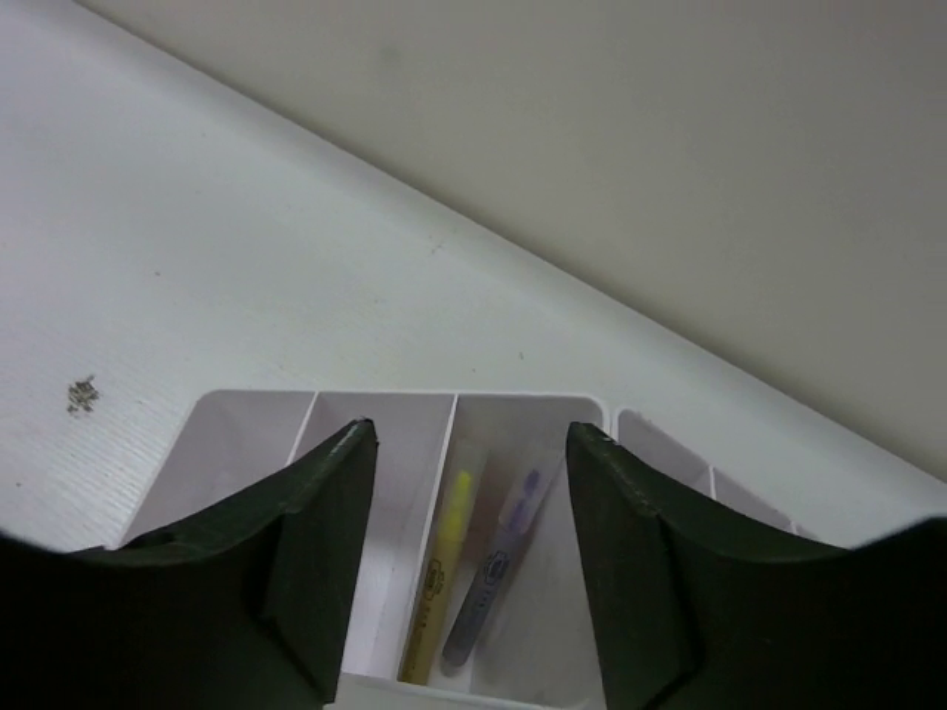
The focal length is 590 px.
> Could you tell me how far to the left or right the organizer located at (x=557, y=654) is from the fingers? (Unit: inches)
It comes to 1.1 inches to the right.
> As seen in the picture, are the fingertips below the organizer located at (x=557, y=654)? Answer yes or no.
No.
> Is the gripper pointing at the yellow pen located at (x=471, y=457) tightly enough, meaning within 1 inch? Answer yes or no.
No.
